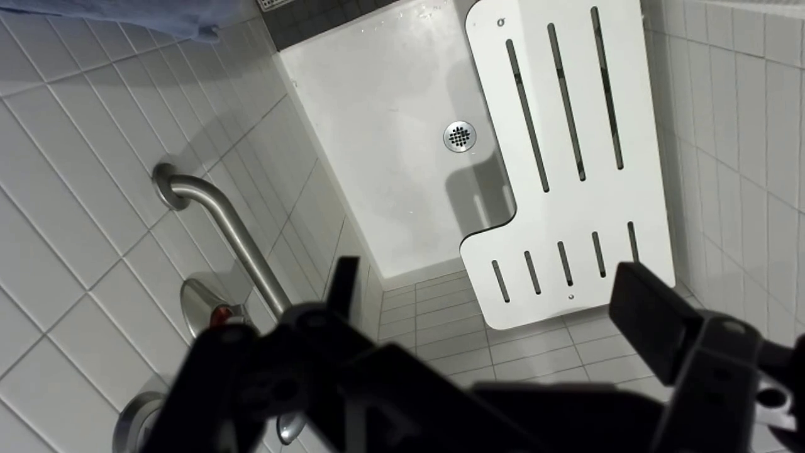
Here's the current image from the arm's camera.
> Is the claim 'the metal grab bar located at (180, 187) is nearer the camera than the round drain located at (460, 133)' true?
yes
> To focus on the metal grab bar instead of the round drain, should a photographer set the lens farther or nearer?
nearer
> If this photo were turned upside down, would the metal grab bar show up to the left or right of the round drain?
right
> From the camera's view, is the claim 'the metal grab bar is not left of the round drain' mistaken?
yes
